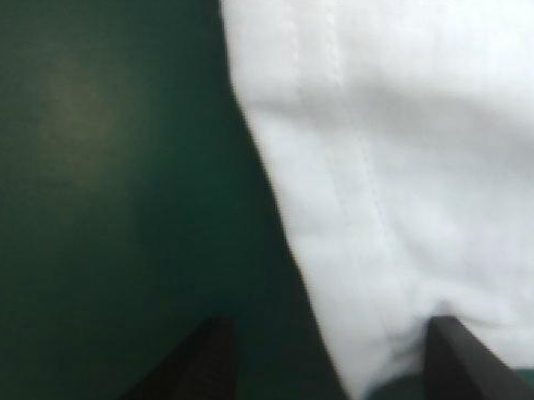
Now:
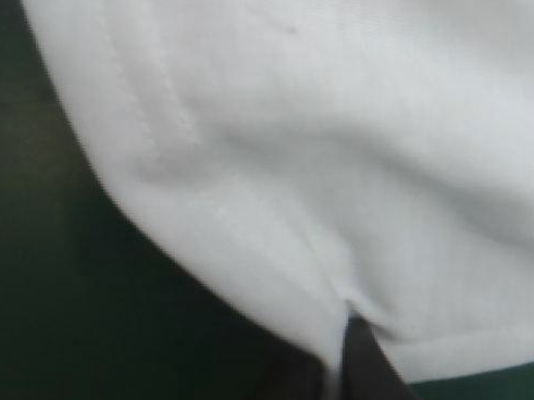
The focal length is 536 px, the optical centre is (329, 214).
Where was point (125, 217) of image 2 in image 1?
[252, 165]
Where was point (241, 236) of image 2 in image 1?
[358, 192]
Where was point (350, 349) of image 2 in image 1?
on the gripper
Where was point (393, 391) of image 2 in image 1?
on the gripper
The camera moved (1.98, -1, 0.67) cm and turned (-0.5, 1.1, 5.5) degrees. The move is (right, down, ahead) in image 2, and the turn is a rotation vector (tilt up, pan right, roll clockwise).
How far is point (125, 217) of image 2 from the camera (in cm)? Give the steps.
In image 1: (252, 165)
Lens distortion: small
Corrected for the turn = (252, 165) rotated by (0.5, -1.1, -5.5) degrees = (237, 168)
Shift in x = 237 - 125 = 112 px
Pixels from centre = 237 - 329 = -92 px
Depth = (focal length · move right - pixels from centre · move ahead) / shift = (536 · 1.98 - (-92) · 0.67) / 112 = (1061.28 - (-61.64)) / 112 = 1122.92 / 112 = 10.0 cm
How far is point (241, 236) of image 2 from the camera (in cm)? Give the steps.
In image 1: (358, 192)
Lens distortion: small
Corrected for the turn = (358, 192) rotated by (0.5, -1.1, -5.5) degrees = (345, 185)
Shift in x = 345 - 241 = 104 px
Pixels from centre = 345 - 329 = 16 px
Depth = (focal length · move right - pixels from centre · move ahead) / shift = (536 · 1.98 - 16 · 0.67) / 104 = (1061.28 - 10.72) / 104 = 1050.56 / 104 = 10.1 cm
